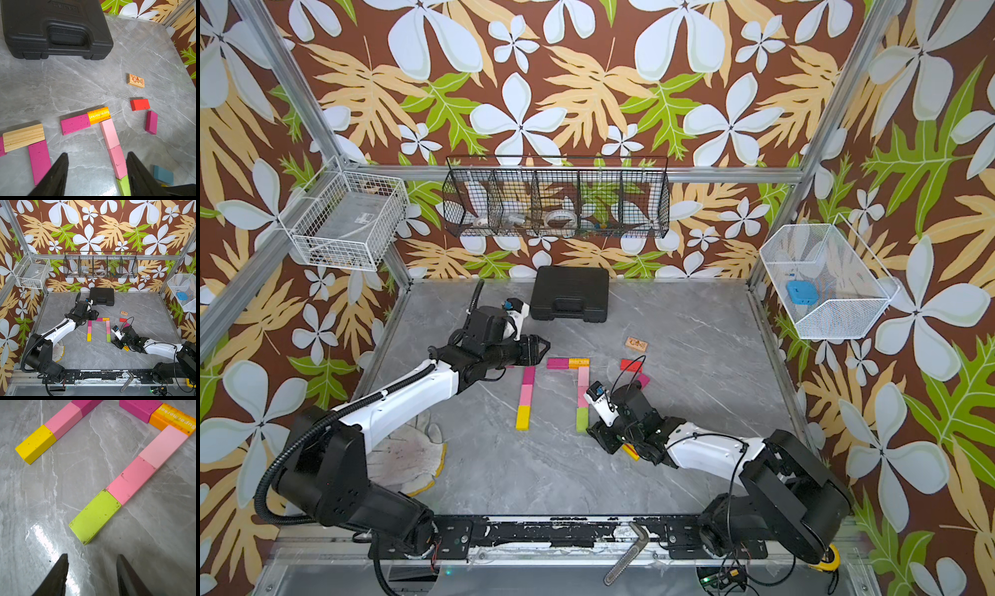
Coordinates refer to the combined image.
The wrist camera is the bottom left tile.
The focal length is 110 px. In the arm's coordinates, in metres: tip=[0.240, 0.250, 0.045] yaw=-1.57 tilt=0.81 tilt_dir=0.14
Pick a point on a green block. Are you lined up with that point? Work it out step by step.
Green block: pixel (95, 516)
Spot straight below the gripper: (97, 554)
Gap right in the picture ≈ -0.001 m
Gap up in the picture ≈ 0.039 m
Picture right, in the arm's axes = (cos(yaw), sin(yaw)) = (cos(-1.57), sin(-1.57)) = (0.001, -1.000)
Picture up, in the arm's axes = (-sin(yaw), cos(yaw)) = (1.000, 0.001)
Move = gap right × picture right + gap up × picture up = -0.001 × (0.001, -1.000) + 0.039 × (1.000, 0.001) = (0.039, 0.001) m
Goal = tip + move = (0.240, 0.250) + (0.039, 0.001) = (0.279, 0.251) m
Length of the move = √(0.039² + 0.001²) = 0.039 m
Lined up (within 0.02 m)? 0.039 ≥ 0.02, so no
